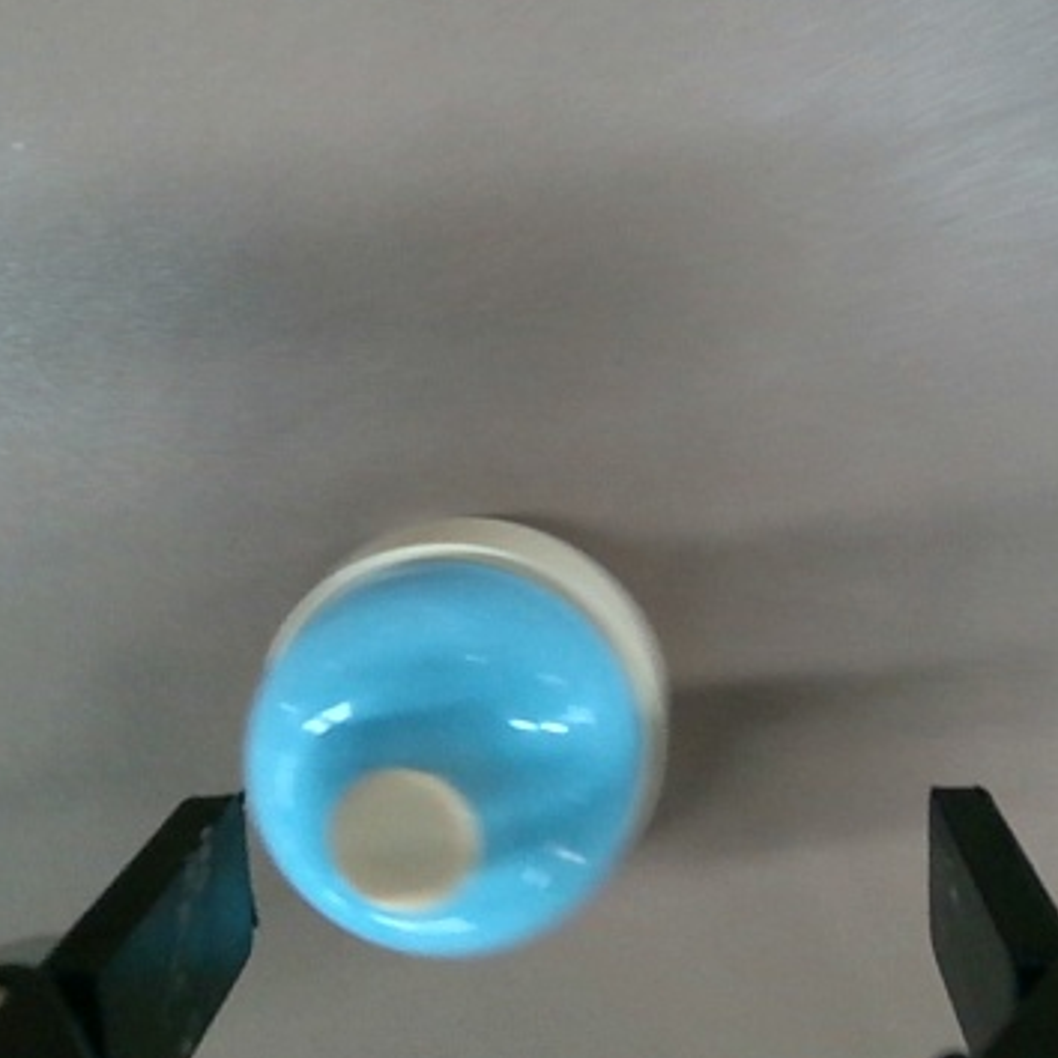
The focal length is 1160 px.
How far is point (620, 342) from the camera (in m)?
0.182
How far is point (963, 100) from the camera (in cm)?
17.3
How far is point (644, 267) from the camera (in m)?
0.180
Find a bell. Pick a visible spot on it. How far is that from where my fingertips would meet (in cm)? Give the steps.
Where the fingertips would meet: pixel (588, 811), depth ≈ 16.4 cm
Bell: pixel (455, 736), depth ≈ 15.7 cm
Ahead = object depth - fingertip depth = 15.7 - 16.4 = -0.7 cm
Right of the fingertips ≈ -1.8 cm
Down from the fingertips ≈ -1.3 cm
Total distance = √(ahead² + right² + down²) = √((-0.7)² + (-1.8)² + (-1.3)²) = 2.3 cm
